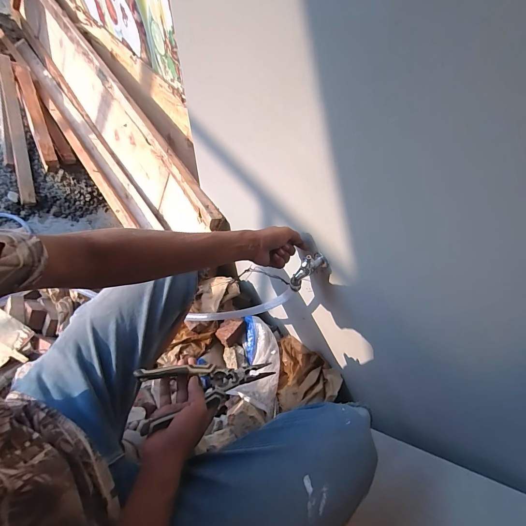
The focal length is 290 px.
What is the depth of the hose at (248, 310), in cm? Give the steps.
Edges: (188, 320), (295, 292)
Actual span parallel to the image plane: about 27.0 cm
Apparent span = sqrt((295 - 188)^2 + (320 - 292)^2) = 111 px
Depth = focal length * actual span / apparent span = 290 * 27.0 / 111 = 70.5 cm
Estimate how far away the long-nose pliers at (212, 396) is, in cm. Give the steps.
Edges: (135, 377), (271, 363)
Actual span parallel to the image plane: about 21.3 cm
Apparent span = sqrt((271 - 135)^2 + (377 - 363)^2) = 137 px
Depth = focal length * actual span / apparent span = 290 * 21.3 / 137 = 45.1 cm
